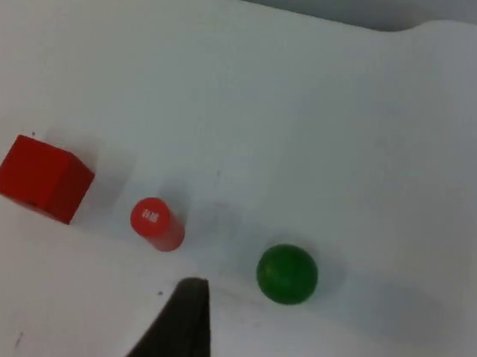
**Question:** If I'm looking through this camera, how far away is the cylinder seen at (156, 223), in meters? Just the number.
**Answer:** 0.360

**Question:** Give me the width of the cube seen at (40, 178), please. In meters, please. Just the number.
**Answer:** 0.066

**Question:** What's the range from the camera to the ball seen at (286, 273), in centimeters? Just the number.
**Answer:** 36.1

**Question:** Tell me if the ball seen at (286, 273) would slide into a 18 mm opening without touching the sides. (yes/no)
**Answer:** no

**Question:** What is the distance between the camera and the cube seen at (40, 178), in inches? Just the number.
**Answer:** 15.3

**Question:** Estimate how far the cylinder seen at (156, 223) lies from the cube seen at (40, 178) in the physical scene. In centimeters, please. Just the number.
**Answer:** 9.8

